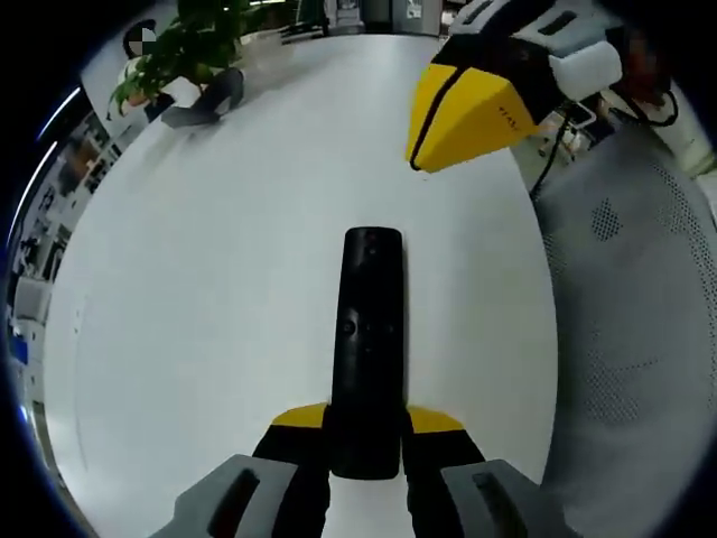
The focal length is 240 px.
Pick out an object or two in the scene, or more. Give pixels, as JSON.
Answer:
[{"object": "leafy green plant", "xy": [180, 49]}, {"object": "grey mesh chair", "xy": [627, 336]}]

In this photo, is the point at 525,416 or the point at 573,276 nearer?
the point at 525,416

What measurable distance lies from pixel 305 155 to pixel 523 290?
230 millimetres

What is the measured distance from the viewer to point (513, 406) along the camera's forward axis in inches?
4.64

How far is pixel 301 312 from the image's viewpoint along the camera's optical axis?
5.76 inches

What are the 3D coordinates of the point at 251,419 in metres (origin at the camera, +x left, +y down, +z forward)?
(0.076, 0.085, 0.120)

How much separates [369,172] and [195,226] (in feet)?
0.573

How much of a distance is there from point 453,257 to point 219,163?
0.281 metres

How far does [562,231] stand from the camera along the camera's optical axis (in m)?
0.156

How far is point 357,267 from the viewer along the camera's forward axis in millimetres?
128

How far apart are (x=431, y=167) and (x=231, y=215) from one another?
0.593 feet

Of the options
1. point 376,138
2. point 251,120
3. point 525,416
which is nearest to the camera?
point 525,416

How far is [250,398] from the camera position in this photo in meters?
0.125

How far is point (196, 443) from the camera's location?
0.109m

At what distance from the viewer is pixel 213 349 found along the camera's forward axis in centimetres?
13.7

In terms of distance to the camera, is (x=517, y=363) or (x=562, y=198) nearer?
(x=517, y=363)

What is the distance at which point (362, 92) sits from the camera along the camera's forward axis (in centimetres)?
26.8

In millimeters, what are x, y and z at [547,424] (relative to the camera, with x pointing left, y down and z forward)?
(-123, 96, 109)
